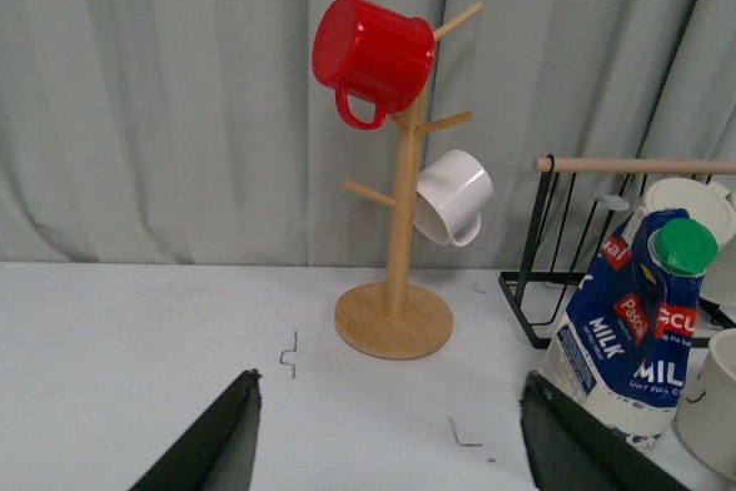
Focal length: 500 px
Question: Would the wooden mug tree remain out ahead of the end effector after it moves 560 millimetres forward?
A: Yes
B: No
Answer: B

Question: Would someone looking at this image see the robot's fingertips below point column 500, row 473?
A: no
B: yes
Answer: A

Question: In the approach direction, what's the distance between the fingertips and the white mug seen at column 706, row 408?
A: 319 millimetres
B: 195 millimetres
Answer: B

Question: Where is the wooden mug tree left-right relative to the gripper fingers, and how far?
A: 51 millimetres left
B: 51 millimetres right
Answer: B

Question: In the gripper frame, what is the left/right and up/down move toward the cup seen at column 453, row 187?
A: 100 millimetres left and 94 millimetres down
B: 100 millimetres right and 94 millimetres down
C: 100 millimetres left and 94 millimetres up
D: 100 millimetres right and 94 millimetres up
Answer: B

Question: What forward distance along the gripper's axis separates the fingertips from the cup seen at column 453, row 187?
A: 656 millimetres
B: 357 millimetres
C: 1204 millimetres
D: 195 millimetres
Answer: B

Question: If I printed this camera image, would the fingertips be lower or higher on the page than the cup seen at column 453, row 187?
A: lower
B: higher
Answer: A

